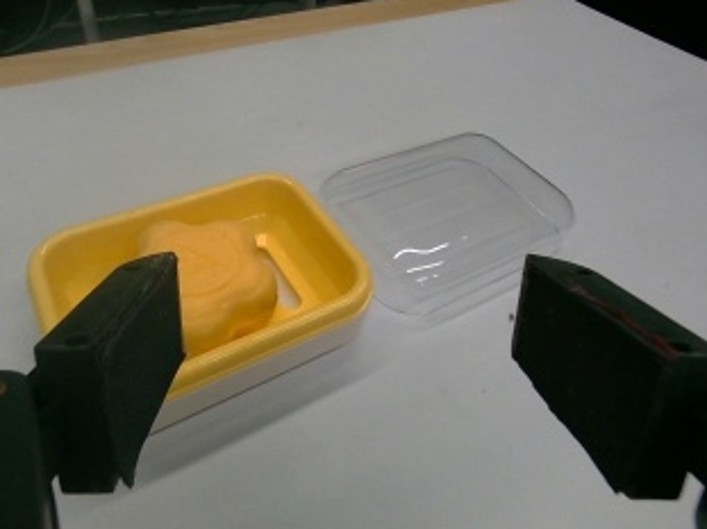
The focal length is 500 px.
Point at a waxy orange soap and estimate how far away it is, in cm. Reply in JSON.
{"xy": [210, 282], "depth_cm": 18.7}
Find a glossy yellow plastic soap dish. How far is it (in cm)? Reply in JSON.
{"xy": [335, 257], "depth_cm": 22.3}
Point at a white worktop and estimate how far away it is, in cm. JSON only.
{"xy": [162, 132], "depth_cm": 32.6}
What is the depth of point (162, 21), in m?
1.580
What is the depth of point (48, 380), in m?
0.065
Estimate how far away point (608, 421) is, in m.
0.072
